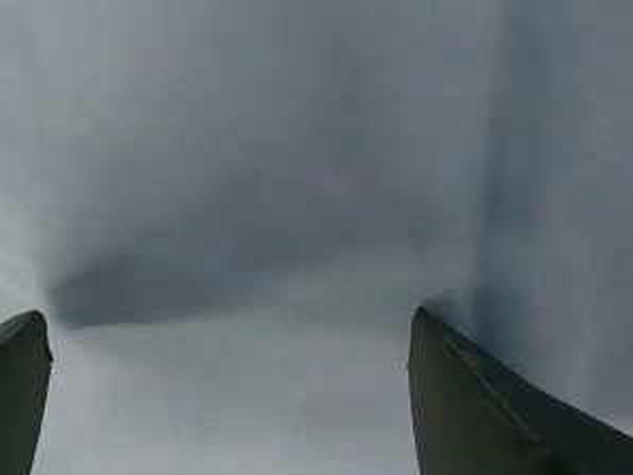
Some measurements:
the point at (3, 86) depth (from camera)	136 mm
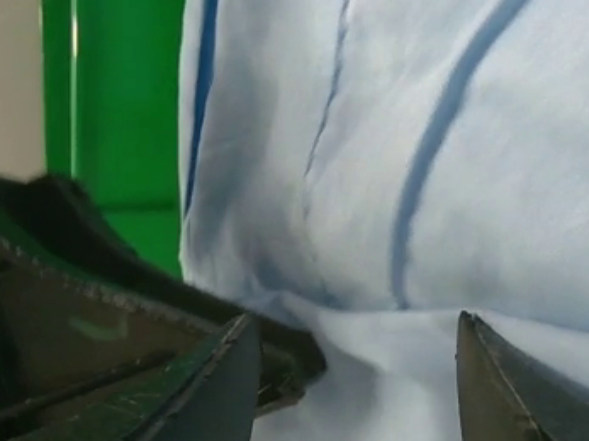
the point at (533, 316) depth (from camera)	127 mm
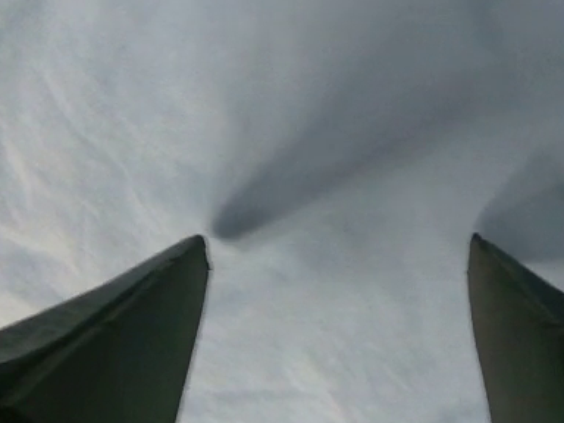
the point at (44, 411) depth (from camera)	80 mm
